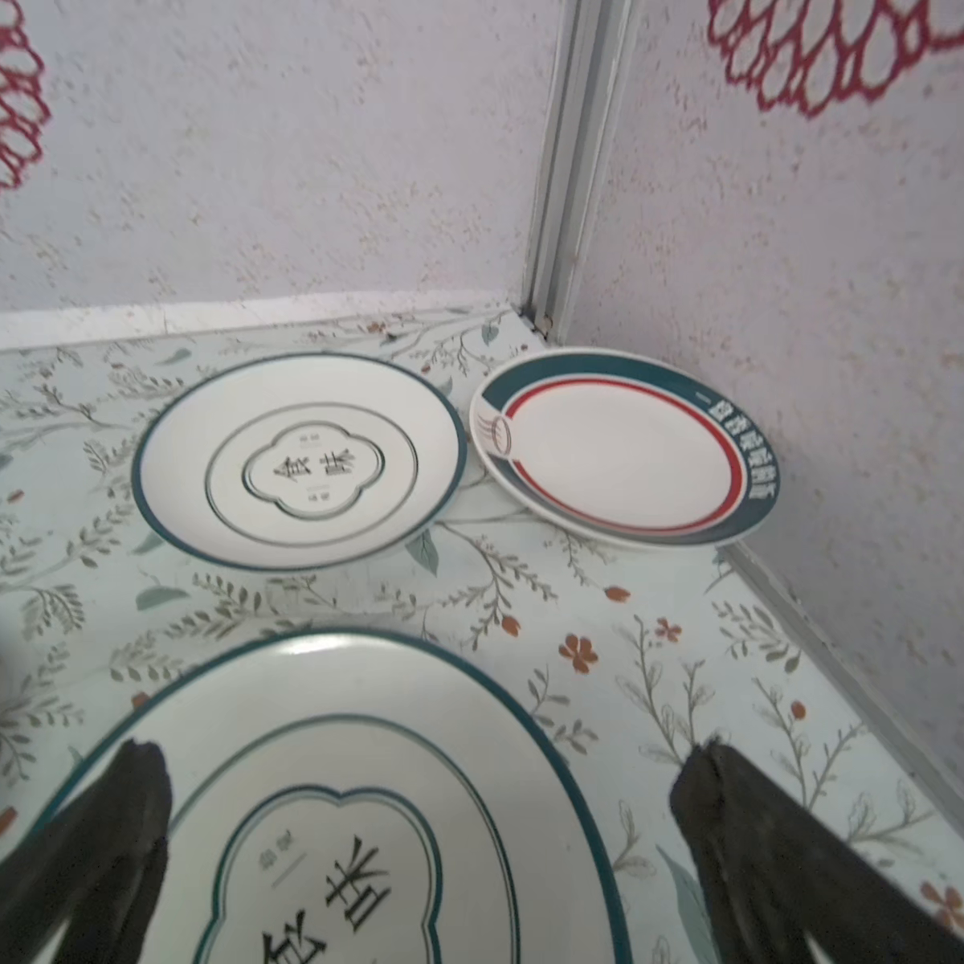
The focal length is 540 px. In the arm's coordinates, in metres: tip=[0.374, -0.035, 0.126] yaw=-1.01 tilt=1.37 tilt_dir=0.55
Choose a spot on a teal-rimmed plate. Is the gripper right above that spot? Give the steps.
Teal-rimmed plate: at (381, 821)
Where the gripper would land: (425, 946)
Offset right in the image ≈ -0.016 m
Offset up in the image ≈ 0.031 m
Image right, in the arm's axes = (cos(yaw), sin(yaw)) = (cos(-1.01), sin(-1.01)) = (0.532, -0.847)
Image up, in the arm's axes = (-sin(yaw), cos(yaw)) = (0.847, 0.532)
Move = offset right · image right + offset up · image up = -0.016 · (0.532, -0.847) + 0.031 · (0.847, 0.532) = (0.018, 0.030) m
Target = tip + move = (0.374, -0.035) + (0.018, 0.030) = (0.392, -0.005) m
Length of the move = √(0.018² + 0.030²) = 0.035 m
Lined up (within 0.02 m)? 0.035 ≥ 0.02, so no
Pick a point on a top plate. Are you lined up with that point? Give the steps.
Top plate: at (622, 450)
Where the gripper would land: (425, 946)
Offset right in the image ≈ 0.120 m
Offset up in the image ≈ 0.225 m
Image right, in the arm's axes = (cos(yaw), sin(yaw)) = (cos(-1.01), sin(-1.01)) = (0.532, -0.847)
Image up, in the arm's axes = (-sin(yaw), cos(yaw)) = (0.847, 0.532)
Move = offset right · image right + offset up · image up = 0.120 · (0.532, -0.847) + 0.225 · (0.847, 0.532) = (0.254, 0.018) m
Target = tip + move = (0.374, -0.035) + (0.254, 0.018) = (0.628, -0.017) m
Length of the move = √(0.254² + 0.018²) = 0.255 m
Lined up (within 0.02 m)? 0.255 ≥ 0.02, so no
